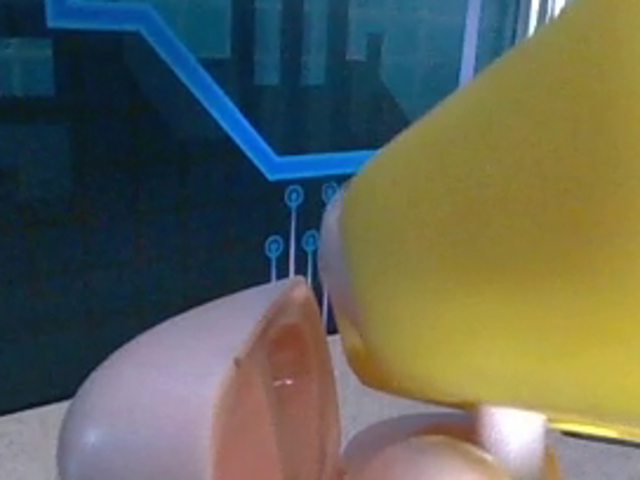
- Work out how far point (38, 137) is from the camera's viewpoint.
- Close to 61.0 cm.
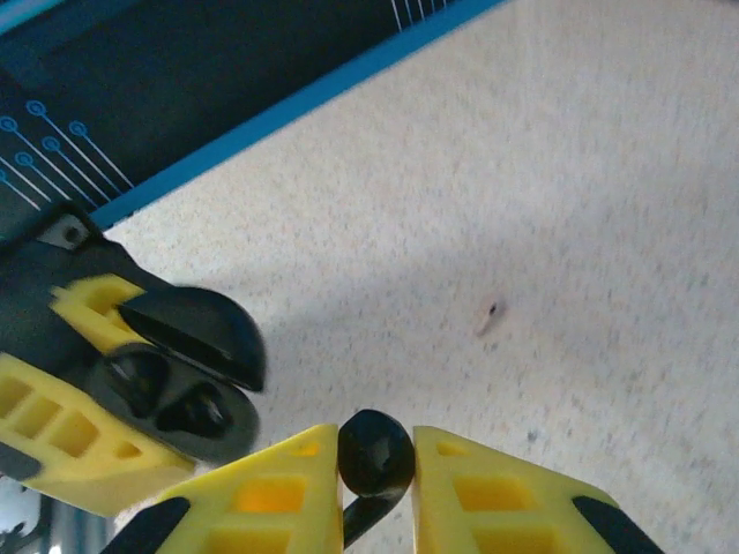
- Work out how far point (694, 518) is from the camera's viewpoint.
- Close to 22.6 cm.
